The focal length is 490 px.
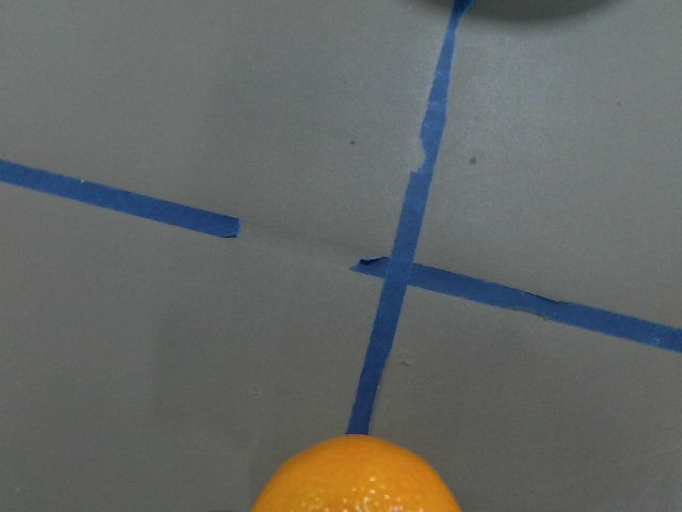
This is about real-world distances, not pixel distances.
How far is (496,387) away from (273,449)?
95 mm

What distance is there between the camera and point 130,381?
0.21 m

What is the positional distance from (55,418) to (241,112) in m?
0.15

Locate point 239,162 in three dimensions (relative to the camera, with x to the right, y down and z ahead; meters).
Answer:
(-0.047, -0.042, 0.224)

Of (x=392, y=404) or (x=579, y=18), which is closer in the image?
(x=392, y=404)

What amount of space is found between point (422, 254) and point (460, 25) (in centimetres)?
11.4

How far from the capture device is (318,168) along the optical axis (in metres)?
0.22

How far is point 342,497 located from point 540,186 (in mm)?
155

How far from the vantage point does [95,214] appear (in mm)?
220

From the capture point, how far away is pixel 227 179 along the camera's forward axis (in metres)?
0.22

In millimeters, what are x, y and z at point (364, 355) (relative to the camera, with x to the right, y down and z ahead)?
(10, 43, 208)

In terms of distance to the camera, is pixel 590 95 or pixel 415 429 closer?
pixel 415 429

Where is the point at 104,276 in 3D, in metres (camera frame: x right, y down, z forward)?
(-0.103, 0.010, 0.215)

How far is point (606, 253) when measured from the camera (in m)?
0.22

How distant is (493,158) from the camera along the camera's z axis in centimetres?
22.4

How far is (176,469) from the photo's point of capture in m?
0.20

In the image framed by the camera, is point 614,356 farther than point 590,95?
No

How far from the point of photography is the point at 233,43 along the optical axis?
0.24 meters

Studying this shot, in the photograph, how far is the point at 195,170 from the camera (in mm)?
224

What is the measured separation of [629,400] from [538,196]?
0.09 metres

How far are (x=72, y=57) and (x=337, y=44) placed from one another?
0.13 meters
